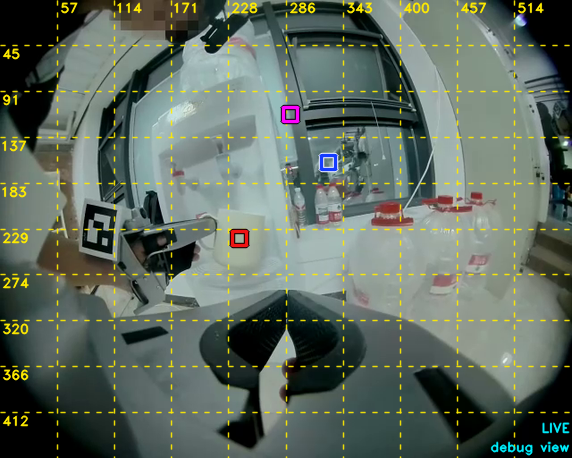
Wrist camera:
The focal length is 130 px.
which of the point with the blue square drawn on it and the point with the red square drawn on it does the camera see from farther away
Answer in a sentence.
It's the point with the blue square drawn on it.
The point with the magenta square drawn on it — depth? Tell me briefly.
68.1 centimeters, roughly.
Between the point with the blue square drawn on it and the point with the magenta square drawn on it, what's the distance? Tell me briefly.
~42.8 centimeters
